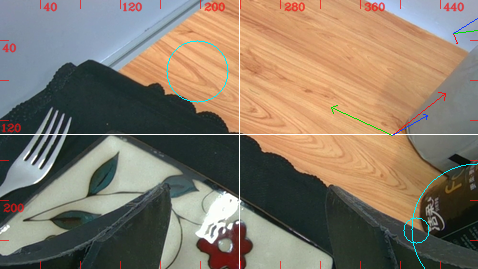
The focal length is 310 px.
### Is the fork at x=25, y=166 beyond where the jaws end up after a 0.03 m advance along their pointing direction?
yes

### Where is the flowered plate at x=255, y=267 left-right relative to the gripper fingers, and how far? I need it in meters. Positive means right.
0.005

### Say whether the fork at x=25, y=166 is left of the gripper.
yes

